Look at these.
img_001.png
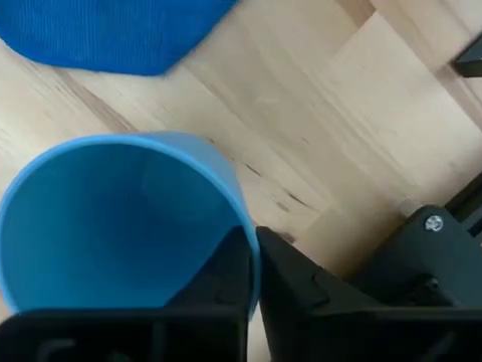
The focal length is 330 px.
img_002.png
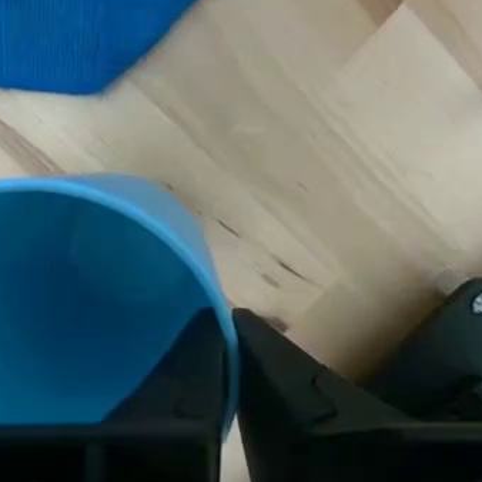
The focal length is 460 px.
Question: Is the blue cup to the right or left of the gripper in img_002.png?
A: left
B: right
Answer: A

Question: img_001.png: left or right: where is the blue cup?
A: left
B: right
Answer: A

